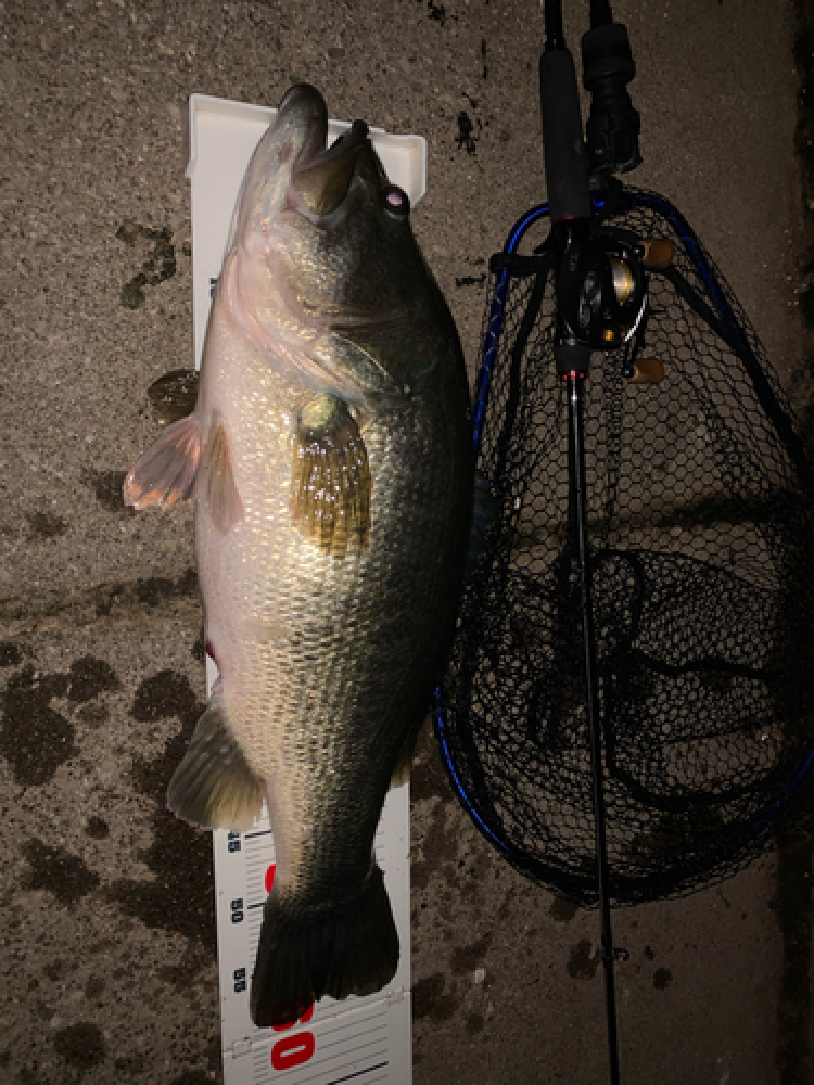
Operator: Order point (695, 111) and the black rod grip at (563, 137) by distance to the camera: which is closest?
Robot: The black rod grip at (563, 137)
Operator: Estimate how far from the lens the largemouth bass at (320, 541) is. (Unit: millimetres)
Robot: 510 mm
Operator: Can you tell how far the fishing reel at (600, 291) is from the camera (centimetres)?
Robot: 61 cm
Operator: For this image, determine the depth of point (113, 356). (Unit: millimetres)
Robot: 618 mm
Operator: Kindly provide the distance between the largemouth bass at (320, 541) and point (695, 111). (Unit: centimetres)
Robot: 62 cm
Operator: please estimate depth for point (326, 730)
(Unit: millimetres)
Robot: 540 mm
